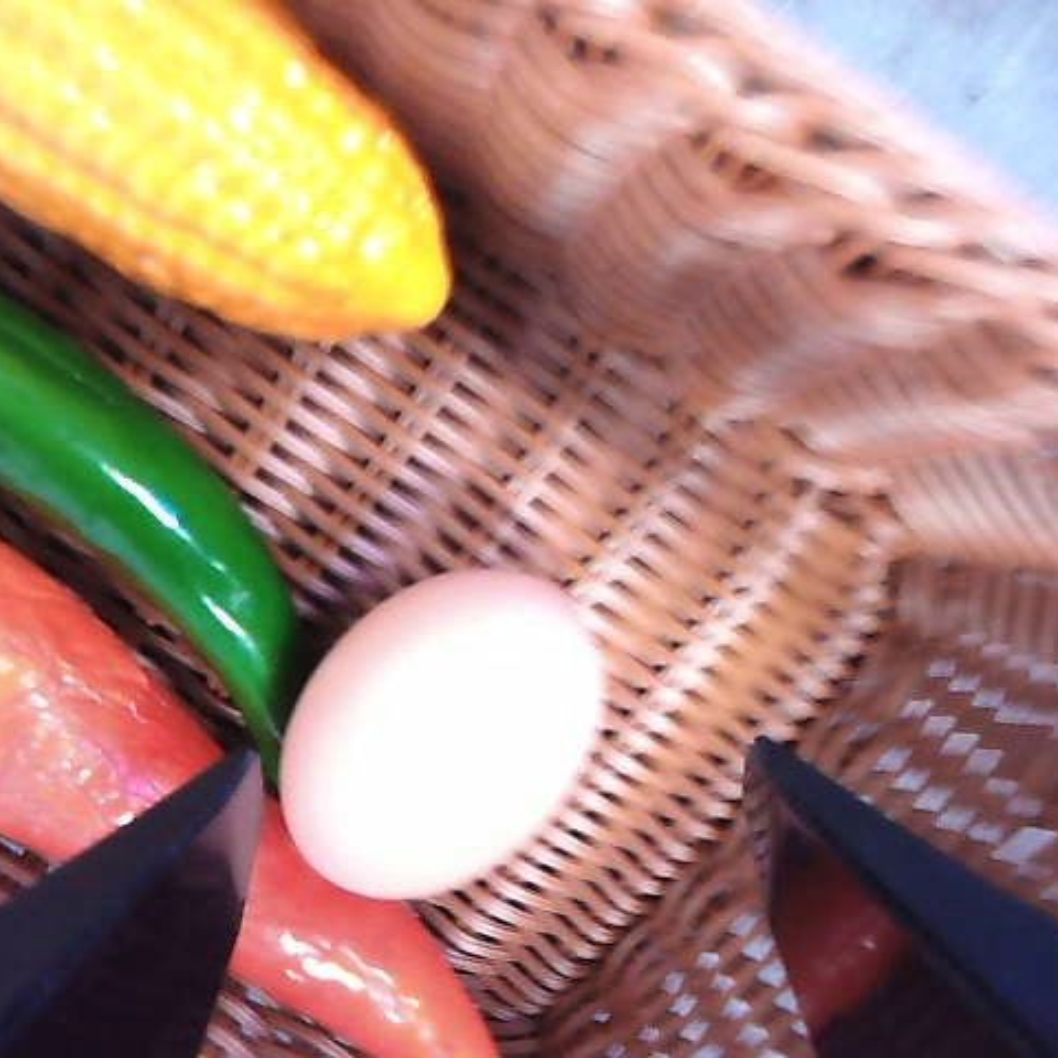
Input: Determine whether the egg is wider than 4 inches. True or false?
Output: false
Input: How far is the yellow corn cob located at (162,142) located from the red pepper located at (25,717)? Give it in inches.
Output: 3.6 inches
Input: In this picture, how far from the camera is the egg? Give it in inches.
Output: 5.9 inches
